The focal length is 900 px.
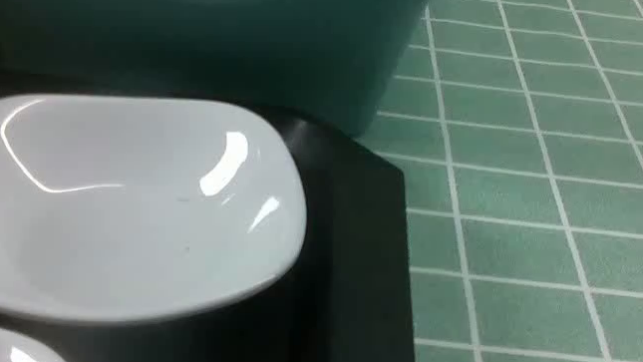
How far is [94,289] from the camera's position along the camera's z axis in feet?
1.00

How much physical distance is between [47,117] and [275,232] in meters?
0.11

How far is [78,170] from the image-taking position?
35.4cm

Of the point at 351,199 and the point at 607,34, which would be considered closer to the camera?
the point at 351,199

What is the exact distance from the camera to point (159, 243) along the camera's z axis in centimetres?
32.9

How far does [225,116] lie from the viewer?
1.178 feet

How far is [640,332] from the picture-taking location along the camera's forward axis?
0.33m

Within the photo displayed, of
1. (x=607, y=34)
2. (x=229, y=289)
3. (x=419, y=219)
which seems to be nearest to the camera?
(x=229, y=289)

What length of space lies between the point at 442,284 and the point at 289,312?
6.2 centimetres

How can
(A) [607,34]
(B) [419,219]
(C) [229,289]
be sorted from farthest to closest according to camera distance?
1. (A) [607,34]
2. (B) [419,219]
3. (C) [229,289]

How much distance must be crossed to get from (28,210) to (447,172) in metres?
0.17

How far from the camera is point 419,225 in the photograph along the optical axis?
1.192 feet

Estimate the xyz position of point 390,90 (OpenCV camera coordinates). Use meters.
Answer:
(0.034, -0.045, 0.452)

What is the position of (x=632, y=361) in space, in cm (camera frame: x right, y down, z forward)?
(11.0, 6.4, 31.2)

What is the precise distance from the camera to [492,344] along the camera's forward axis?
312mm

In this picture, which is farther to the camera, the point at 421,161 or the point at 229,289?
the point at 421,161

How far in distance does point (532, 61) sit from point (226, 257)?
251 millimetres

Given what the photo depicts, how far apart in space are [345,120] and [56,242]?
0.466ft

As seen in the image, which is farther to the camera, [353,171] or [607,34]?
[607,34]

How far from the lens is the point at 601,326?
325mm

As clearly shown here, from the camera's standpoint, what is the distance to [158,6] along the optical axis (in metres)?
0.36

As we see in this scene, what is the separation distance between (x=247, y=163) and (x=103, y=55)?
0.285 ft

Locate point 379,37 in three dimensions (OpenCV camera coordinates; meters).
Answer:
(0.023, -0.058, 0.367)
